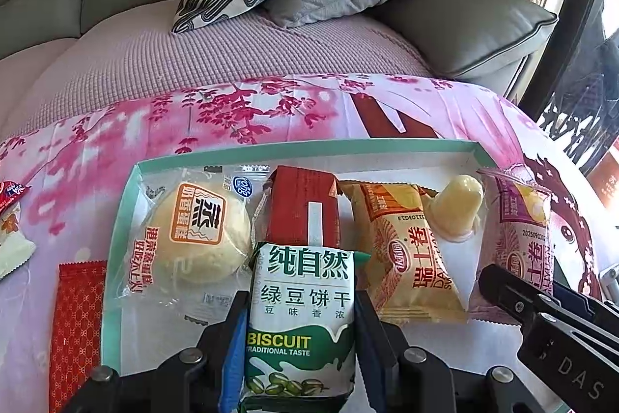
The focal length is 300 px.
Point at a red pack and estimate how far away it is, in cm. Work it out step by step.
Location: (303, 211)
Edge pixels: (268, 204), (338, 209)
Span in the image = √((338 − 268)² + (209 − 204)²) = 70 px
Physical span ≈ 4.2 cm
Distance from the camera = focal length × physical span / span in the image = 300 × 4.2 / 70 = 18.0 cm
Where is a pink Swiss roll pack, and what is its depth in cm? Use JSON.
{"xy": [519, 238], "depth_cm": 13.9}
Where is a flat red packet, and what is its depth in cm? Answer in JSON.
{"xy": [77, 327], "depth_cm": 13.6}
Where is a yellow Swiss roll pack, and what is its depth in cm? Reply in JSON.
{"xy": [408, 258], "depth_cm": 14.2}
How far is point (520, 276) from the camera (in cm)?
13.0
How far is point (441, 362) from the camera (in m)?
0.070
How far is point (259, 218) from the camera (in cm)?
17.3
